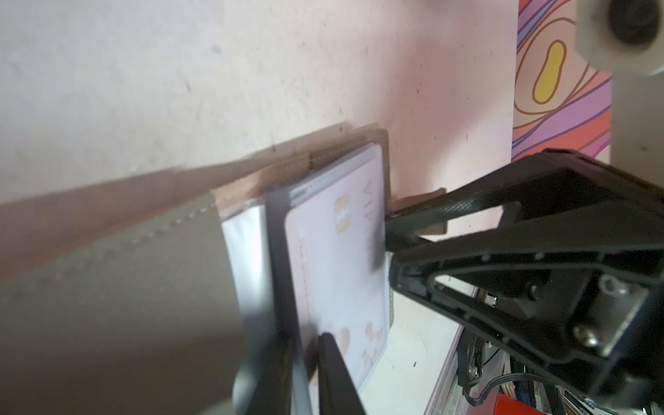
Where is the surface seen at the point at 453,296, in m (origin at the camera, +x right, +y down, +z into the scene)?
(0.045, 0.031, 0.121)

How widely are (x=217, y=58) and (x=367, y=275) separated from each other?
95mm

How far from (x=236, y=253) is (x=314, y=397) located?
55mm

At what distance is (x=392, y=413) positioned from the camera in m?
0.209

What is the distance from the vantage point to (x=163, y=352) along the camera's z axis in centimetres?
6.9

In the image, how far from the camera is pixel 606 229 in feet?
0.333

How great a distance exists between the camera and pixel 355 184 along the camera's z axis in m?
0.107

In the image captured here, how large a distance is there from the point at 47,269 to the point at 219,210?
3.6cm

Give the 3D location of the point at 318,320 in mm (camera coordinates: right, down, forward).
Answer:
(-5, 34, 100)

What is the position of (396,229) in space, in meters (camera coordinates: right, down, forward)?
(0.028, 0.009, 0.139)

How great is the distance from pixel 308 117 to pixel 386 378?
0.163m

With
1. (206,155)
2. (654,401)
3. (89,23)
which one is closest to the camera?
(89,23)

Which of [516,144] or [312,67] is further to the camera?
[516,144]

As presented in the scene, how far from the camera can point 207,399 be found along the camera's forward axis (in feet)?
0.266

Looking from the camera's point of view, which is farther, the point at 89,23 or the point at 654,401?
the point at 654,401

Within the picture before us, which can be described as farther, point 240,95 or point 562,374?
point 562,374

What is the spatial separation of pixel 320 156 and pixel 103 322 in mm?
76

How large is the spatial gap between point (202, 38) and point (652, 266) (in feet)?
0.456

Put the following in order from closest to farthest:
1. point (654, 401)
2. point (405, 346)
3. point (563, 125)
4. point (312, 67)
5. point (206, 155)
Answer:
1. point (206, 155)
2. point (312, 67)
3. point (654, 401)
4. point (405, 346)
5. point (563, 125)

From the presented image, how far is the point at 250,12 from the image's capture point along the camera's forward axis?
7.2 cm

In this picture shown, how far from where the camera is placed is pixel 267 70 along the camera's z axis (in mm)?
80

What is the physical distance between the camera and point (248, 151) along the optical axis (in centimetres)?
8.1

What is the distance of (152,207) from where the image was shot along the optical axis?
6.2 centimetres
